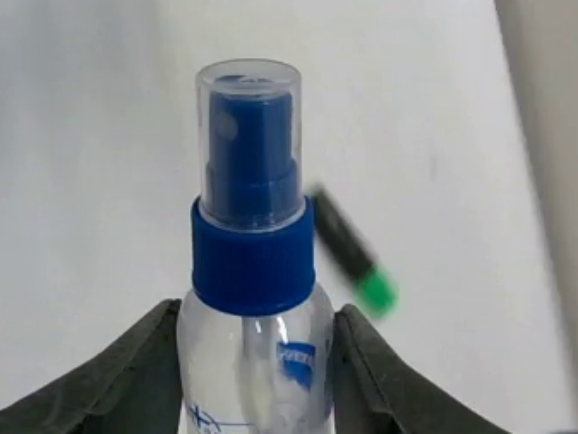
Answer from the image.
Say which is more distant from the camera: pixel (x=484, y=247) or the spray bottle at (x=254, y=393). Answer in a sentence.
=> Comparing pixel (x=484, y=247) with the spray bottle at (x=254, y=393), the object at greater depth is pixel (x=484, y=247).
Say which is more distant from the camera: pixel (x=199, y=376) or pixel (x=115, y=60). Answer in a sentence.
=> Comparing pixel (x=199, y=376) with pixel (x=115, y=60), the object at greater depth is pixel (x=115, y=60).
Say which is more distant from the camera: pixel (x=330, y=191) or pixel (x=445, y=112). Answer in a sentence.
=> Comparing pixel (x=330, y=191) with pixel (x=445, y=112), the object at greater depth is pixel (x=445, y=112).
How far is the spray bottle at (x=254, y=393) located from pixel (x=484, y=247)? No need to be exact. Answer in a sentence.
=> The spray bottle at (x=254, y=393) and pixel (x=484, y=247) are 51 centimeters apart.
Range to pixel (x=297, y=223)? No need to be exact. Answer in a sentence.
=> Pixel (x=297, y=223) is at a depth of 12 centimeters.
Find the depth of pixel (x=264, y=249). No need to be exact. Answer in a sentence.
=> Pixel (x=264, y=249) has a depth from the camera of 11 centimeters.
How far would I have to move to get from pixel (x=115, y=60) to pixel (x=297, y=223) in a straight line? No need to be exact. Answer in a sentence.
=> The segment joining pixel (x=115, y=60) and pixel (x=297, y=223) has a length of 32 centimeters.
